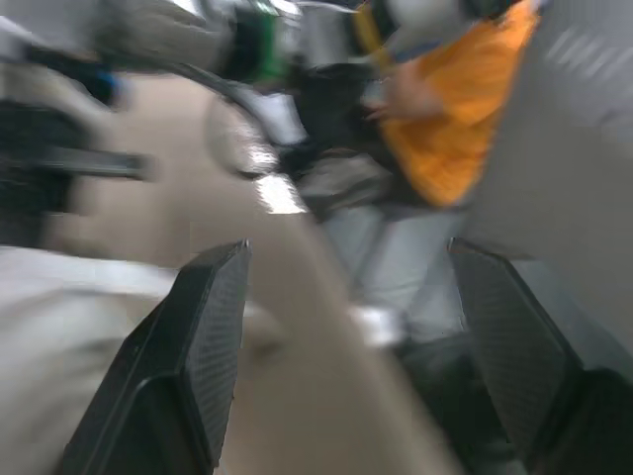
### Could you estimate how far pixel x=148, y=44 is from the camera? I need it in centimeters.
Looks like 22.7 centimeters.

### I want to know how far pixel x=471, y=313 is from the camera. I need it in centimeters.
Roughly 9.0 centimeters.

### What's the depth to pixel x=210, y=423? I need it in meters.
0.068 meters.

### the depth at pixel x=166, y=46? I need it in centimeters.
It's roughly 23.4 centimeters from the lens.

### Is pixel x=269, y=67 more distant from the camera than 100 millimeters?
yep

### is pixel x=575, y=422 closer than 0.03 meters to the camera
nope

